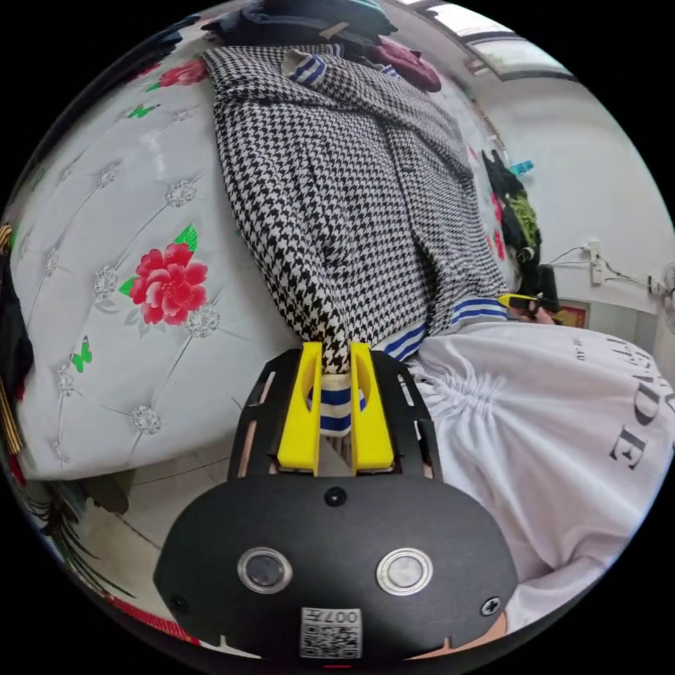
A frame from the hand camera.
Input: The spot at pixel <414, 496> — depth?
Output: 1.7 inches
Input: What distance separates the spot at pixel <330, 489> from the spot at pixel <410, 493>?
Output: 0.9 inches
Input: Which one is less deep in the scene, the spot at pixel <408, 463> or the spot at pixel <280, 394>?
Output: The spot at pixel <408, 463>
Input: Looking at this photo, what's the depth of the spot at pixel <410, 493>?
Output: 1.8 inches
